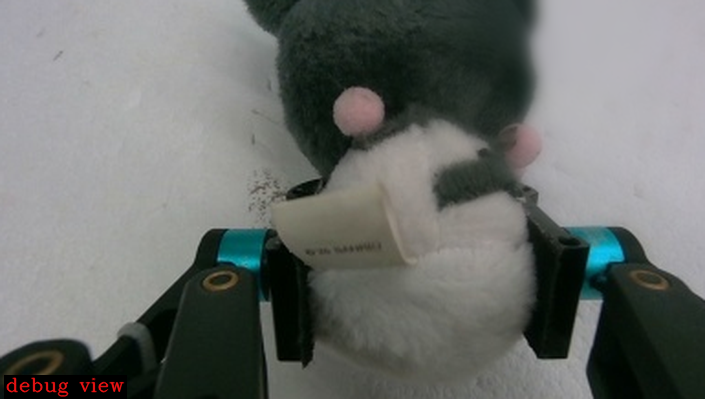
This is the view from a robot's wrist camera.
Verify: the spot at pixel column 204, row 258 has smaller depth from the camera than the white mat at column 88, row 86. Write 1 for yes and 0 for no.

1

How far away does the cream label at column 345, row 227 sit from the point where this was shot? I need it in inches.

2.5 inches, roughly.

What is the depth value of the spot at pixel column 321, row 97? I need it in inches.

2.8 inches, roughly.

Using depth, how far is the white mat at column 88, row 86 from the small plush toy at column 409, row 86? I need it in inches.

approx 5.2 inches

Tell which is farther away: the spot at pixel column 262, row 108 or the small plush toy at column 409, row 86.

The spot at pixel column 262, row 108, it's more distant.

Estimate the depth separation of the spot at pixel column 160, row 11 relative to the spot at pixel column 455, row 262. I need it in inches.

Around 3.6 inches deeper.

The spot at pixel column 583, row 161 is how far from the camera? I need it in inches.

Roughly 4.7 inches from the viewpoint.

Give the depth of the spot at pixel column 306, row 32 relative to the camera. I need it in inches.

Approximately 3.4 inches.

